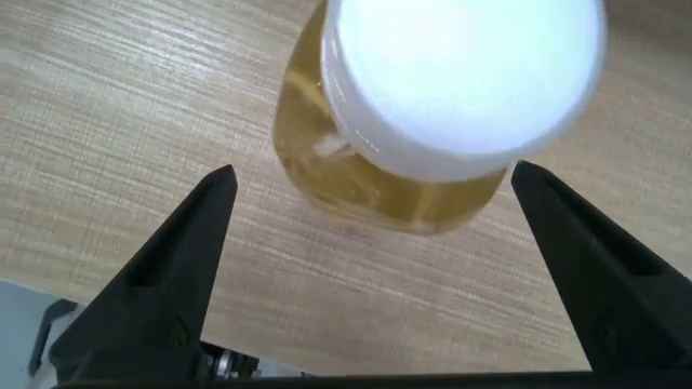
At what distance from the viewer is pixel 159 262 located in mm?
80

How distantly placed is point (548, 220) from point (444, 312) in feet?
0.426

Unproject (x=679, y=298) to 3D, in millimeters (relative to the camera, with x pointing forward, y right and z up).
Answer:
(68, 65, -21)

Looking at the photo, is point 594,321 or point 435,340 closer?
point 594,321

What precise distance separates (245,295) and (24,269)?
0.415 feet

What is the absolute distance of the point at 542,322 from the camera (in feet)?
0.709

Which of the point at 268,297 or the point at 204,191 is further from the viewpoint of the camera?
the point at 268,297

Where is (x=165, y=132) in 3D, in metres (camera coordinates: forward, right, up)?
(0.209, -0.106, 0.036)

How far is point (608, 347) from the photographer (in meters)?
0.077

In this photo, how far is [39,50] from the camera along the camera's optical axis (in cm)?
20.7

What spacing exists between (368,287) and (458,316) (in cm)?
5.8

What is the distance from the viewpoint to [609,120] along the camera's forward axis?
0.224 metres

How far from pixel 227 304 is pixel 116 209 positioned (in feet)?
0.280

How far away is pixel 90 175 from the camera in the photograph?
0.673ft

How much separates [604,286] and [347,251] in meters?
0.146

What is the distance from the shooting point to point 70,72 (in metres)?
0.208

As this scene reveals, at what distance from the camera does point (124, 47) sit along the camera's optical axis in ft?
0.690

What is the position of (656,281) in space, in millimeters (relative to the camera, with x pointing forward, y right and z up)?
(71, 64, -18)

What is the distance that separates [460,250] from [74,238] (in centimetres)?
22.7

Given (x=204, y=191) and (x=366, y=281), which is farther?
(x=366, y=281)

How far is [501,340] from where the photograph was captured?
214 mm
